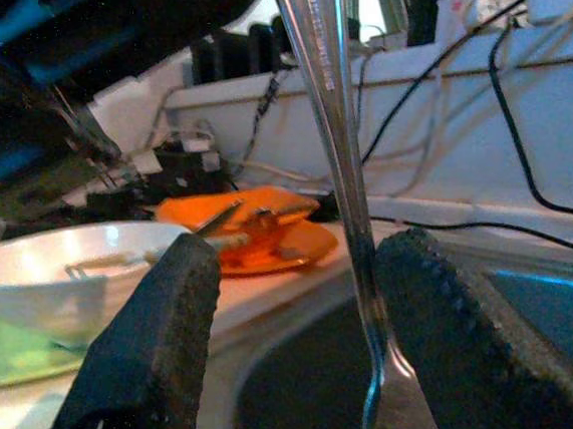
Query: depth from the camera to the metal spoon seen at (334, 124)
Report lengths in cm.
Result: The depth is 10 cm.
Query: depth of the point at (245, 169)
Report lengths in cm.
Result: The depth is 76 cm.
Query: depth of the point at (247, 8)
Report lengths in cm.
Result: The depth is 9 cm.
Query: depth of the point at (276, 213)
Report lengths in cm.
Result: The depth is 39 cm.
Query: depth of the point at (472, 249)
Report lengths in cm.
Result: The depth is 44 cm.
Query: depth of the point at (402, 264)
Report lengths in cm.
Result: The depth is 9 cm.
